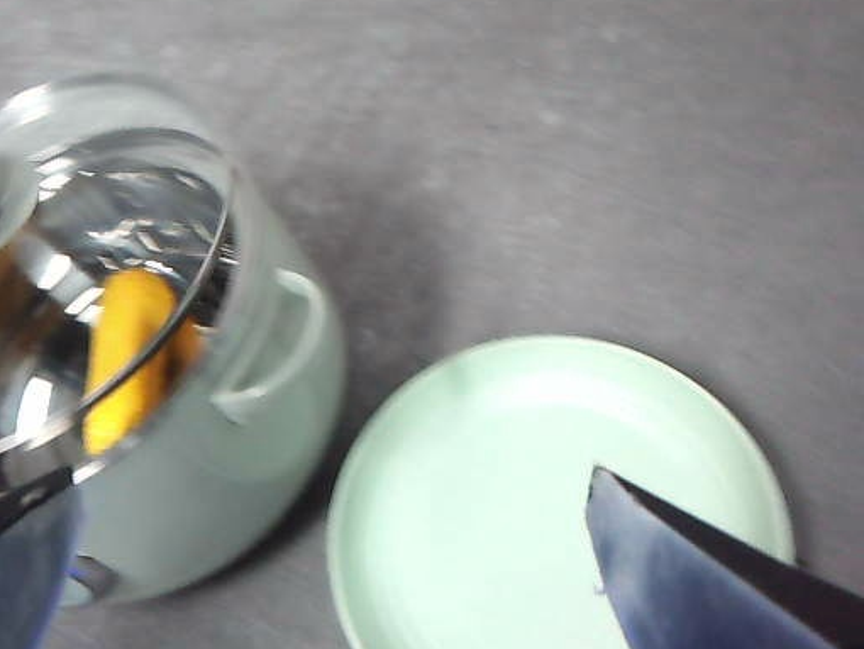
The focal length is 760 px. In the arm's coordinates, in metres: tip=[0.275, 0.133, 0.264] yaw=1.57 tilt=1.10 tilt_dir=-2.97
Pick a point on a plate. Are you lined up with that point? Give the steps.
Plate: pixel (542, 509)
Where the gripper would land if it went straight down: below the picture
Error right in the picture: about 0.030 m
Error up in the picture: about 0.111 m
Picture right, in the arm's axes = (cos(yaw), sin(yaw)) = (cos(1.57), sin(1.57)) = (0.001, 1.000)
Picture up, in the arm's axes = (-sin(yaw), cos(yaw)) = (-1.000, 0.001)
Move = error right * picture right + error up * picture up = 0.030 * (0.001, 1.000) + 0.111 * (-1.000, 0.001) = (-0.111, 0.030) m
New position = tip + move = (0.275, 0.133) + (-0.111, 0.030) = (0.164, 0.163) m
Length of the move = sqrt((-0.111)^2 + 0.030^2) = 0.115 m
Lined up (within 0.02 m)? 0.115 >= 0.02, so no
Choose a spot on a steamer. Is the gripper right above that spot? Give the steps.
Steamer: pixel (238, 444)
Where the gripper would land if it went straight down: below the picture
Error right in the picture: about -0.099 m
Error up in the picture: about 0.125 m
Picture right, in the arm's axes = (cos(yaw), sin(yaw)) = (cos(1.57), sin(1.57)) = (0.001, 1.000)
Picture up, in the arm's axes = (-sin(yaw), cos(yaw)) = (-1.000, 0.001)
Move = error right * picture right + error up * picture up = -0.099 * (0.001, 1.000) + 0.125 * (-1.000, 0.001) = (-0.125, -0.099) m
New position = tip + move = (0.275, 0.133) + (-0.125, -0.099) = (0.150, 0.034) m
Length of the move = sqrt((-0.125)^2 + (-0.099)^2) = 0.159 m
Lined up (within 0.02 m)? 0.159 >= 0.02, so no
